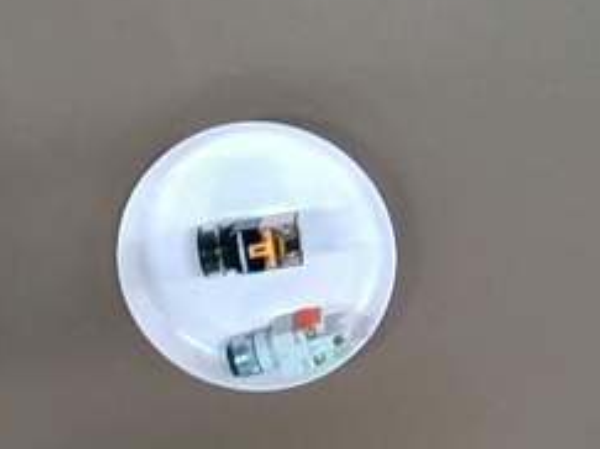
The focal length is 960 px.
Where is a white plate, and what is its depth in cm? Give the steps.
Position in the image: (253, 168)
Opposite edges: (134, 318), (379, 196)
Apparent size = sqrt((379 - 134)^2 + (318 - 196)^2) = 274 px
Real size ≈ 18.2 cm
Depth = focal length * real size / apparent size = 960 * 18.2 / 274 = 63.8 cm
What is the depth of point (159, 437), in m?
0.68
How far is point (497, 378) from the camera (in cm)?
65.7
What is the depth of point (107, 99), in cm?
63.2
